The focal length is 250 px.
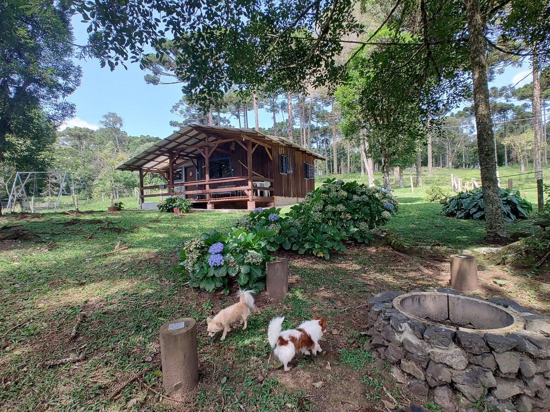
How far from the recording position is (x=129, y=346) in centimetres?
211

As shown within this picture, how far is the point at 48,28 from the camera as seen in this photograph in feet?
29.7

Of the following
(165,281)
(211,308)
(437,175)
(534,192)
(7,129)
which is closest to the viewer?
(211,308)

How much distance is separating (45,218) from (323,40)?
997 cm

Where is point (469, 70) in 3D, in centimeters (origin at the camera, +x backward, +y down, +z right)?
(-569, -315, 451)

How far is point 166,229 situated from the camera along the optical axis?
660 centimetres

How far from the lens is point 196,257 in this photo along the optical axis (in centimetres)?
298

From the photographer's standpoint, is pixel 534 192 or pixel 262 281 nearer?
pixel 262 281

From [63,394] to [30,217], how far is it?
31.1 ft

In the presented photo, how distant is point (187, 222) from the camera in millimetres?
7844

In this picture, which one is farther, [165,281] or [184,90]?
[184,90]

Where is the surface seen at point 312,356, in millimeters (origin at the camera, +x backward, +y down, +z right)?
(-2043, 1256, 311)

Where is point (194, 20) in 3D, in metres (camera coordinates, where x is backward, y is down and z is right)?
(-3.61, -2.72, -1.19)

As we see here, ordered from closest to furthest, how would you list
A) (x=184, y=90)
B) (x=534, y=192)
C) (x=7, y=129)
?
(x=184, y=90) → (x=7, y=129) → (x=534, y=192)

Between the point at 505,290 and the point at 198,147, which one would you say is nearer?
the point at 505,290

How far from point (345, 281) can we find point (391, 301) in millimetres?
1129

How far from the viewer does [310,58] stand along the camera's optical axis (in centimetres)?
521

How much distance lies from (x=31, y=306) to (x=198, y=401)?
2.34 m

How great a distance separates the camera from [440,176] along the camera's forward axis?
105 feet

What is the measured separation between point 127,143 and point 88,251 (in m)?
58.1

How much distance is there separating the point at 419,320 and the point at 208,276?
2166 millimetres

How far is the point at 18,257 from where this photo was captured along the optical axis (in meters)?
4.11

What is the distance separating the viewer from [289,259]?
412cm
